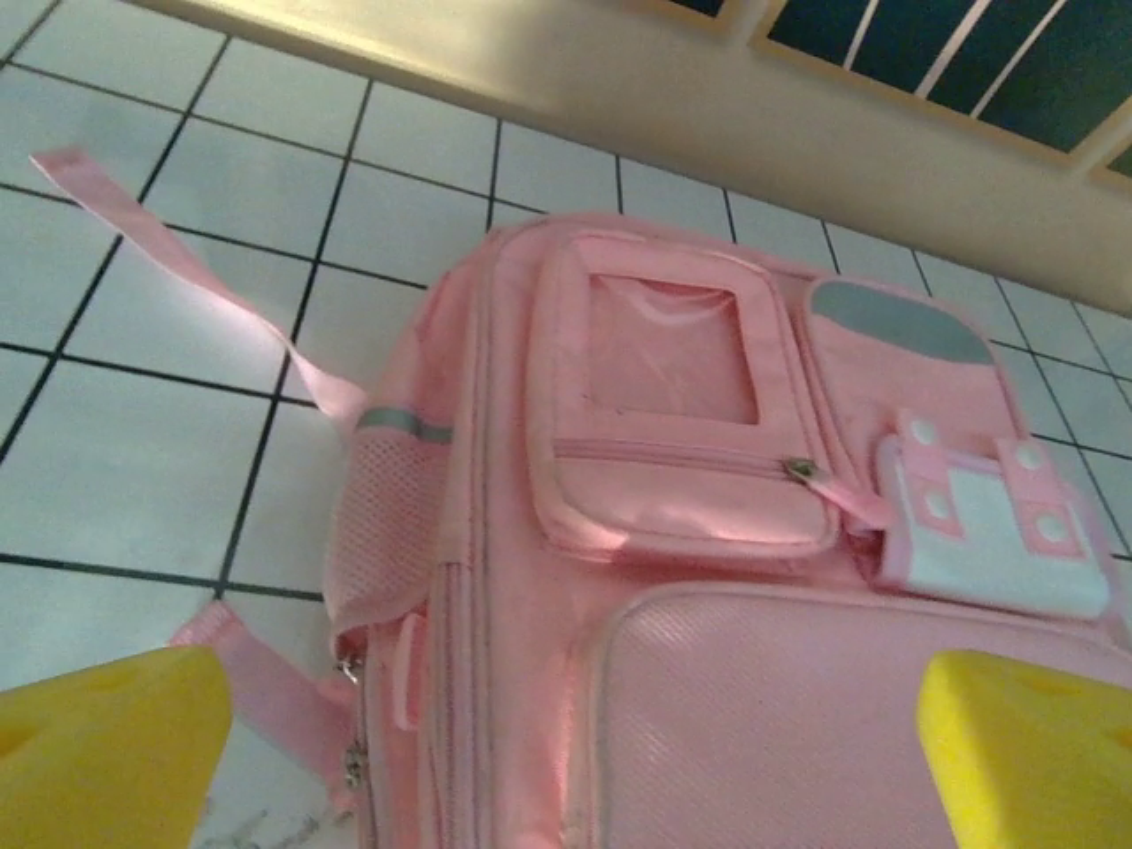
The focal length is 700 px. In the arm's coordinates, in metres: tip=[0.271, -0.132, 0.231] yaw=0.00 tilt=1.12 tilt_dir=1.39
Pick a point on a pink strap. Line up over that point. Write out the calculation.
Pink strap: at (308, 724)
Where the gripper would land: (361, 839)
Offset right in the picture ≈ -0.027 m
Offset up in the picture ≈ 0.039 m
Picture right, in the arm's axes = (cos(yaw), sin(yaw)) = (cos(0.00), sin(0.00)) = (1.000, 0.000)
Picture up, in the arm's axes = (-sin(yaw), cos(yaw)) = (0.000, 1.000)
Move = offset right × picture right + offset up × picture up = -0.027 × (1.000, 0.000) + 0.039 × (0.000, 1.000) = (-0.027, 0.039) m
New position = tip + move = (0.271, -0.132) + (-0.027, 0.039) = (0.244, -0.093) m
Length of the move = √((-0.027)² + 0.039²) = 0.047 m
Lined up already (within 0.02 m)? 0.047 ≥ 0.02, so no
